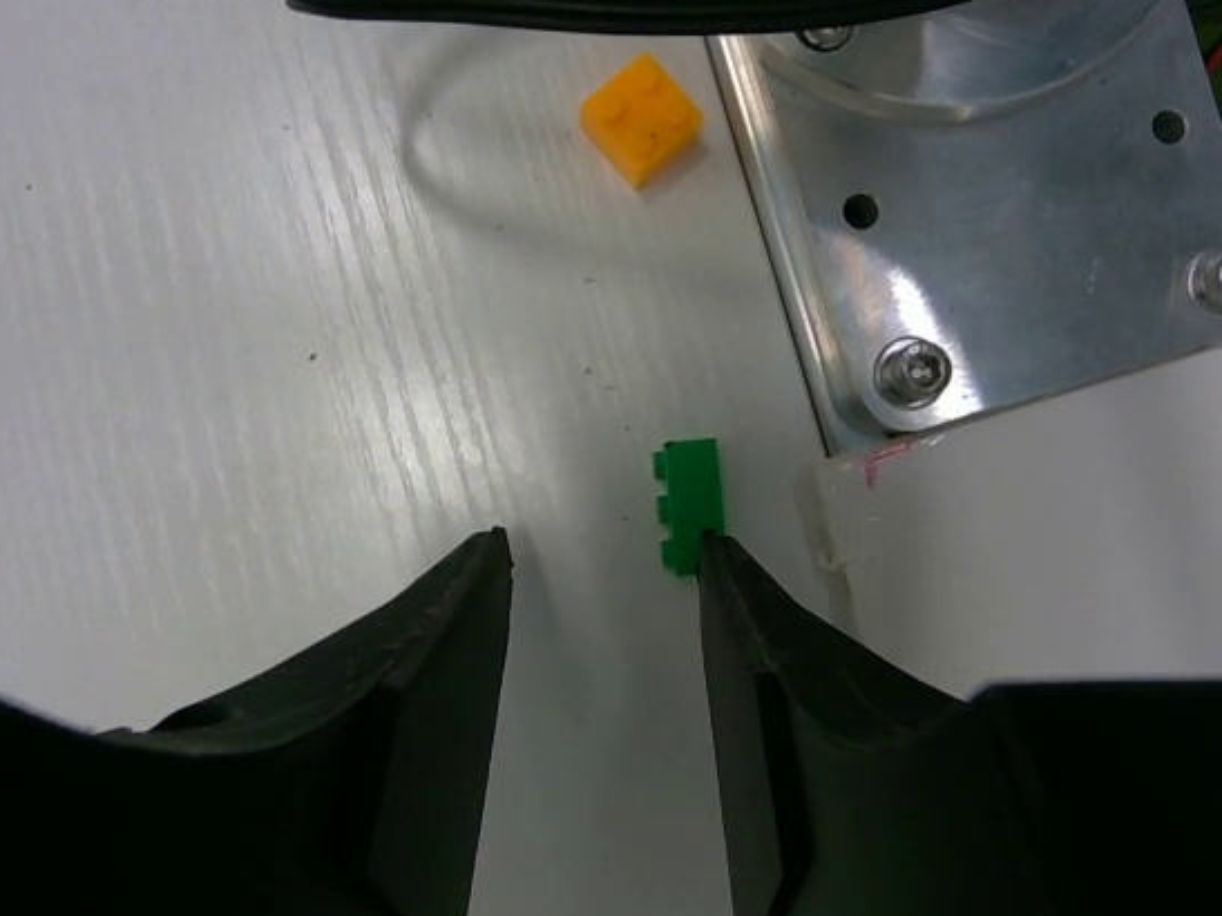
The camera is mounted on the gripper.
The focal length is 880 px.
need distance the green lego @ 689,503 to the metal base plate @ 990,206
Reply in plain English.
=> The real-world distance between the green lego @ 689,503 and the metal base plate is approximately 75 mm.
How long would the green lego @ 689,503 be if I held it up to a ruler? Reply in plain English.
=> In the real world, the longest dimension of the green lego @ 689,503 is about 23 mm.
I'd like the distance from the camera to the green lego @ 689,503. Reply in plain English.
=> Relative to the camera, the green lego @ 689,503 sits at a depth of 155 mm.
open gripper how much for the green lego @ 689,503? Reply in plain English.
=> For the green lego @ 689,503, the width is 12 mm.
I need the width of the orange lego @ 644,119. Reply in plain English.
=> The physical width of the orange lego @ 644,119 comes out to 18 mm.
